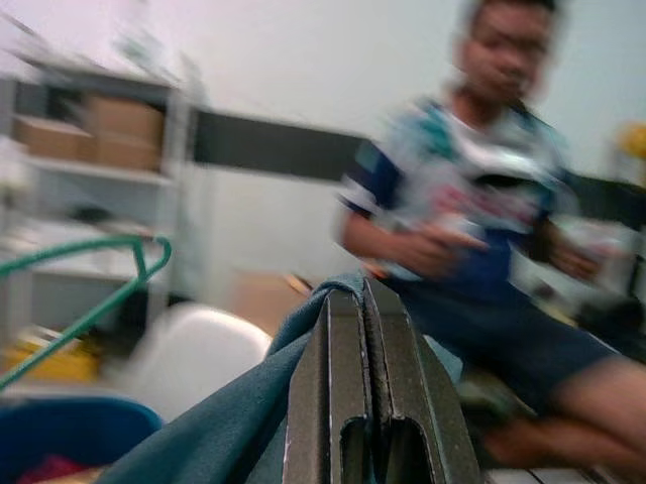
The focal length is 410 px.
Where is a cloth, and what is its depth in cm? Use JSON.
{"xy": [436, 168], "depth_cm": 86.3}
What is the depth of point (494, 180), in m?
0.853
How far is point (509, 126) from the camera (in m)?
0.870
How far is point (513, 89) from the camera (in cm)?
80.8
